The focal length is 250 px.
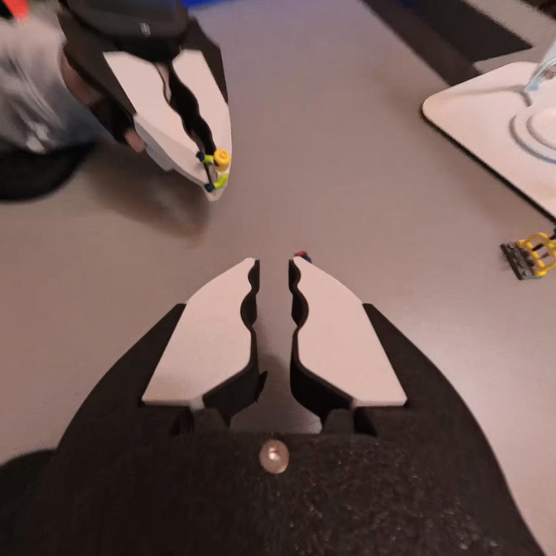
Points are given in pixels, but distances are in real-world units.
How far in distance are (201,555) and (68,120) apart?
0.340 m

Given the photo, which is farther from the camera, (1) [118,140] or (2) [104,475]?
(1) [118,140]

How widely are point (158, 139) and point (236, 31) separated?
14.63 inches

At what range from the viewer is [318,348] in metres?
0.077

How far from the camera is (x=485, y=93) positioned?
0.284m

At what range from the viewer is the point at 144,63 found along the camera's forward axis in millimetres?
161

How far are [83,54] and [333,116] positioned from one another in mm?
234

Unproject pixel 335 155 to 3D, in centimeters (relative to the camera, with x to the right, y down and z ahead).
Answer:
(6.0, -12.7, 26.4)

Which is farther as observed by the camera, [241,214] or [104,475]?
[241,214]

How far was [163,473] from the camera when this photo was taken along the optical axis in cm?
4.7

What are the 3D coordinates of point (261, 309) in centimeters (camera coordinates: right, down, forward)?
(-1.3, 2.4, 19.7)

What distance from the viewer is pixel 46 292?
21.3 cm

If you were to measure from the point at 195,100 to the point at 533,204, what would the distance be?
0.288 meters

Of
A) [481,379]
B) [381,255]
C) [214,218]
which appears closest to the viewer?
[481,379]

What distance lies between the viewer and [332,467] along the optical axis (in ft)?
0.157

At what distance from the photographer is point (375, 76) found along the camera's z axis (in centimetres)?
31.8

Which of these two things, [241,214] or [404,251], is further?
[241,214]

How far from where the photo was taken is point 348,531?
0.134 feet

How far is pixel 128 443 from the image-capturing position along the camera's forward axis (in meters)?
0.055

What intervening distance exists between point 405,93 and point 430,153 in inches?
4.00

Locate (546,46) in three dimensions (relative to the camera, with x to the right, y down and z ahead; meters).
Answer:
(0.337, -0.290, 0.322)

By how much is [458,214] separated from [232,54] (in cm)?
37.1

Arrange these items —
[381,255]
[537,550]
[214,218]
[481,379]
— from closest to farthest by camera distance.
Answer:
[537,550]
[481,379]
[381,255]
[214,218]
